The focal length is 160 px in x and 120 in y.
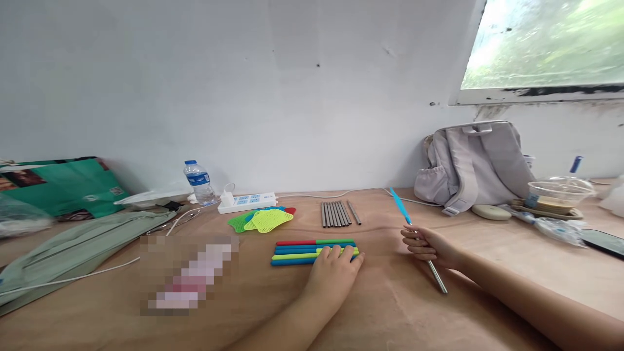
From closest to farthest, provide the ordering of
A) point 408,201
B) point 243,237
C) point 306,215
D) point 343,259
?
point 343,259, point 243,237, point 306,215, point 408,201

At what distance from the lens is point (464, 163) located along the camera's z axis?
1.623 ft

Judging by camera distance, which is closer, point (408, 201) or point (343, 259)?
point (343, 259)

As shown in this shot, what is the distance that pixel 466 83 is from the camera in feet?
1.89

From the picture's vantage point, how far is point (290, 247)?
360mm

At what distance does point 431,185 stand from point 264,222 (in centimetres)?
55.6

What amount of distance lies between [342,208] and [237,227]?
0.33 meters

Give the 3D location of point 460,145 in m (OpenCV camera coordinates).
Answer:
(0.507, -0.134, 0.521)

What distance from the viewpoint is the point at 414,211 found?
516 mm

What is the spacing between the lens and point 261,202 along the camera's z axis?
1.891ft

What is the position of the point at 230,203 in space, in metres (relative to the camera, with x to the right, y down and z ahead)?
(-0.283, 0.129, 0.547)

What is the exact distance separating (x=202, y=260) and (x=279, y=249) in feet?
0.49

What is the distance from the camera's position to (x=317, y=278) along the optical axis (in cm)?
23.4

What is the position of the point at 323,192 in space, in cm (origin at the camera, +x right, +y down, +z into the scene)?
(4.9, 9.9, 68.0)

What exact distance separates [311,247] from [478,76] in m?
0.96

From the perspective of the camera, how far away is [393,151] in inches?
24.43

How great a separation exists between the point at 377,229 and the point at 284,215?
26.9 centimetres

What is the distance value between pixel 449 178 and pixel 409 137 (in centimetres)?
24.9

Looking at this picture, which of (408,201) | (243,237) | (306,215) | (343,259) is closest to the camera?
(343,259)

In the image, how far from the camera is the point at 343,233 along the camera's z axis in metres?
0.40

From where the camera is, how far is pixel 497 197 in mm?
490
